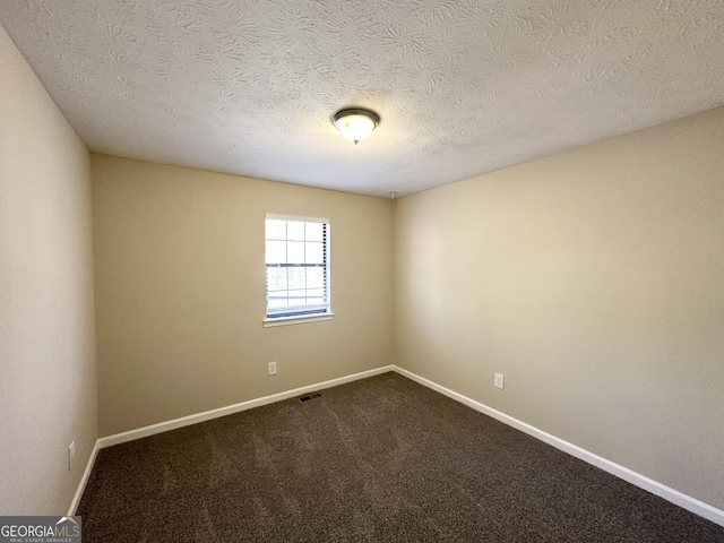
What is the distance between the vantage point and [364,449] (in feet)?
7.69

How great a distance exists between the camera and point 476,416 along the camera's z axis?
285cm

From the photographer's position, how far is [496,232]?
2.82 m

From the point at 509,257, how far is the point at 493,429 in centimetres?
155

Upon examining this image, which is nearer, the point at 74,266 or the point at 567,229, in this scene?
the point at 74,266

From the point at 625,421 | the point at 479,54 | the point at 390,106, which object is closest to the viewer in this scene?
the point at 479,54

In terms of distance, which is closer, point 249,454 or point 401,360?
point 249,454

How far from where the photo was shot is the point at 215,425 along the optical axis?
2.70 meters

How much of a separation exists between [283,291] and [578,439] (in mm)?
2956

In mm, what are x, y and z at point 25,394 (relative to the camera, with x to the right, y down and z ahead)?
(-1392, 508, 1222)

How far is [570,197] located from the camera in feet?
7.51

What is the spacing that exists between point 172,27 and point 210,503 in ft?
8.03

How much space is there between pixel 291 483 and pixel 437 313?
7.22 feet

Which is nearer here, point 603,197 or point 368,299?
point 603,197

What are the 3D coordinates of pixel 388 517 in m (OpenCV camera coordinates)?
(0.15, 1.43, 1.71)

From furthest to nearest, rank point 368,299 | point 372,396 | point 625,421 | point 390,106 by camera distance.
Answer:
1. point 368,299
2. point 372,396
3. point 625,421
4. point 390,106

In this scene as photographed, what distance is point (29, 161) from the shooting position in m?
1.33

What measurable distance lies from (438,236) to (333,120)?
198 centimetres

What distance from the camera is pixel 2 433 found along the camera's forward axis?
105 cm

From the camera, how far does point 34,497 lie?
1269mm

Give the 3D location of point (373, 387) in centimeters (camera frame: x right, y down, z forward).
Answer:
(14, 138, 352)

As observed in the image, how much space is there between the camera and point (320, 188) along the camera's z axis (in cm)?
344

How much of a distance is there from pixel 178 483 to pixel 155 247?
1816 mm
